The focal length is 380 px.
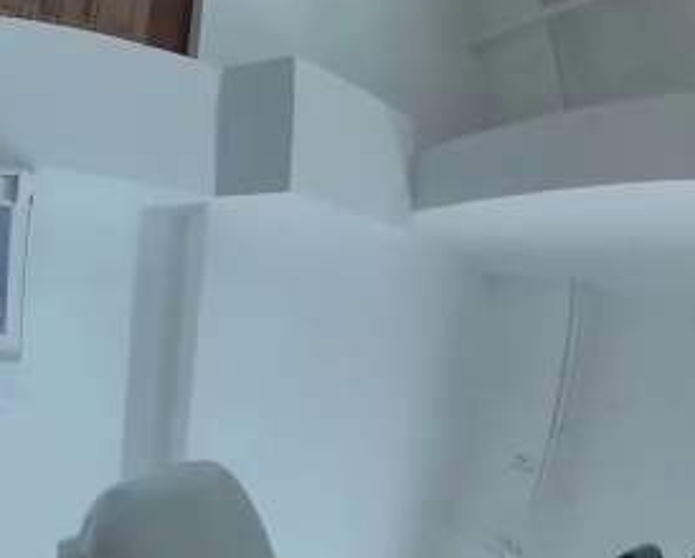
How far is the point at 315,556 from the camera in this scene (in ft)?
4.178

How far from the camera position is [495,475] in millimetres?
1815

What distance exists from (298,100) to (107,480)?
1.223 metres

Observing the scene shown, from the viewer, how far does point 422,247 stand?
1.698 metres

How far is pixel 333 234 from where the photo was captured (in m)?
1.334

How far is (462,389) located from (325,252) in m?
1.110

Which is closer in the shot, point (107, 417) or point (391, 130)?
point (107, 417)

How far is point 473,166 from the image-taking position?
124.7 centimetres

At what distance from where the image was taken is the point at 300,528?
3.982ft

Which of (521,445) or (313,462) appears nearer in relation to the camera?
(313,462)

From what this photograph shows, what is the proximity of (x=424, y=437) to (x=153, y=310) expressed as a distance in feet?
4.375

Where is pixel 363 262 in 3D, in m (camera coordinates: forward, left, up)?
(1.436, -0.058, 0.058)

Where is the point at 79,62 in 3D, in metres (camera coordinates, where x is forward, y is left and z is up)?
(0.761, 0.578, 0.579)

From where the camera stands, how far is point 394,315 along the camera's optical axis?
61.28 inches

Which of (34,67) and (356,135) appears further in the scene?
(356,135)

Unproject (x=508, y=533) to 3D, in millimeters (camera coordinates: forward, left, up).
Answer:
(1663, -859, -1116)

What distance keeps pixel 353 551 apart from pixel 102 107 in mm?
1825

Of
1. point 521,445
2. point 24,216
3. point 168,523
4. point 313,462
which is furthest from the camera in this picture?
point 521,445

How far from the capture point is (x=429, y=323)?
1735 mm

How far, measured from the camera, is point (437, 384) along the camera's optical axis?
1790 mm

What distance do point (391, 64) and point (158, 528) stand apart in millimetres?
1955

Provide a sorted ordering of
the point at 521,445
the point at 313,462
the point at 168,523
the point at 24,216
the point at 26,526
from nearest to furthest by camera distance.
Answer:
the point at 168,523, the point at 24,216, the point at 26,526, the point at 313,462, the point at 521,445

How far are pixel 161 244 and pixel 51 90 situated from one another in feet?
1.695
